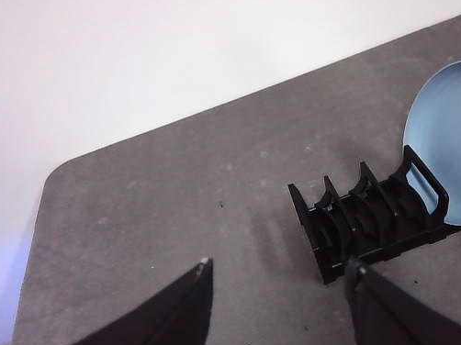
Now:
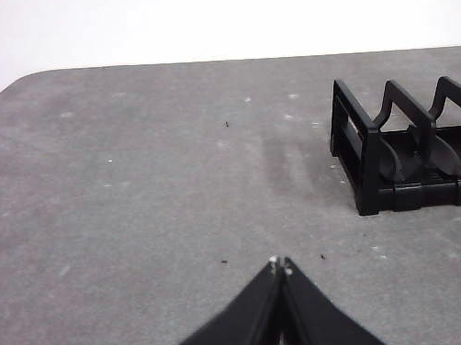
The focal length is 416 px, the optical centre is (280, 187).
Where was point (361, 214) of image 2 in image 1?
[325, 283]
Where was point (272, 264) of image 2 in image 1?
on the gripper
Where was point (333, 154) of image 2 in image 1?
[301, 223]
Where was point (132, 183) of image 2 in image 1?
hidden
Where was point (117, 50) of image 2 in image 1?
[111, 131]
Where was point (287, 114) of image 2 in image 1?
[262, 179]
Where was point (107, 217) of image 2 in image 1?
hidden
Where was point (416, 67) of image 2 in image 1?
[356, 86]
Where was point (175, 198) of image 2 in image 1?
hidden
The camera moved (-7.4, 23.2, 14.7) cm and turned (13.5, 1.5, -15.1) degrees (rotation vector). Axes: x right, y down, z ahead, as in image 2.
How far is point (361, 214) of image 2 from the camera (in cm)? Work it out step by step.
Same point in image 1: (325, 283)
Lens distortion: small
With the camera's turn undone = (325, 283) rotated by (-13.5, -1.5, 15.1) degrees = (275, 401)
Shift in y = 401 - 214 = 187 px
Pixels from centre = 401 - 187 = 214 px
Depth = (focal length · move down - pixels from centre · move ahead) / shift = (416 · 23.2 - 214 · 14.7) / 187 = (9651.2 - 3145.8) / 187 = 6505.4 / 187 = 34.8 cm
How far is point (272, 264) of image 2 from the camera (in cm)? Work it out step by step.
Same point in image 1: it moves with the camera, so can't triangulate
Depth ≈ 12.2 cm
